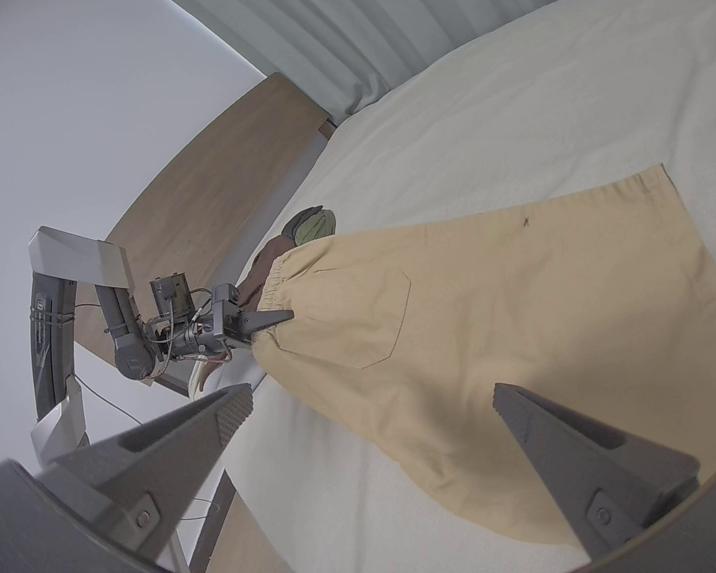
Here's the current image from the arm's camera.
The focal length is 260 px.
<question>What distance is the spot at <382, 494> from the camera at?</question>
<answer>The spot at <382, 494> sits about 205 mm away.</answer>
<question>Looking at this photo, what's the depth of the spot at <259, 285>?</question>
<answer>I'd say 564 mm.</answer>
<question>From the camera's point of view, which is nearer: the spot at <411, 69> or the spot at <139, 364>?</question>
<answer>I'd say the spot at <139, 364>.</answer>
